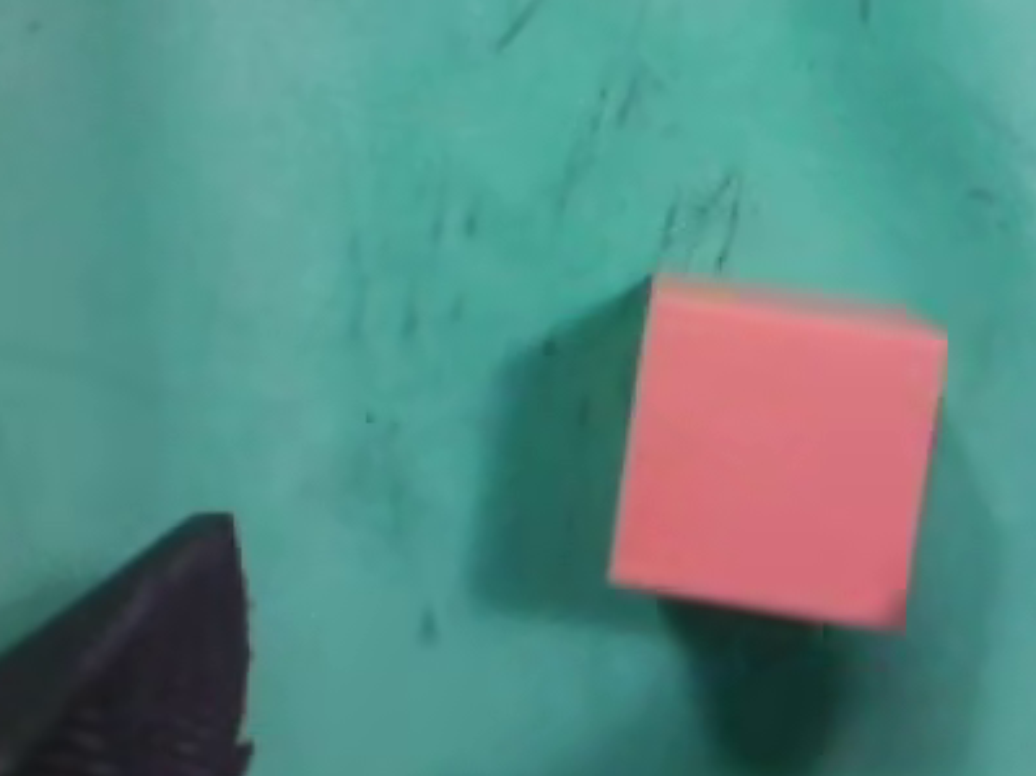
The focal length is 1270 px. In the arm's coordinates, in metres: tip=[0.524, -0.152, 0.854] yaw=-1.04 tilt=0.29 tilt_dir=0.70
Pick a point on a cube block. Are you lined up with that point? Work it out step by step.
Cube block: pixel (780, 452)
Spot straight below the gripper: (653, 482)
Gap right in the image: about 0.013 m
Gap up in the image: about 0.003 m
Image right, in the arm's axes = (cos(yaw), sin(yaw)) = (cos(-1.04), sin(-1.04)) = (0.506, -0.862)
Image up, in the arm's axes = (-sin(yaw), cos(yaw)) = (0.862, 0.506)
Move = gap right * image right + gap up * image up = 0.013 * (0.506, -0.862) + 0.003 * (0.862, 0.506) = (0.009, -0.010) m
Target = tip + move = (0.524, -0.152) + (0.009, -0.010) = (0.533, -0.162) m
Distance to move = sqrt(0.009^2 + (-0.010)^2) = 0.013 m
Lined up (within 0.02 m)? 0.013 < 0.02, so yes
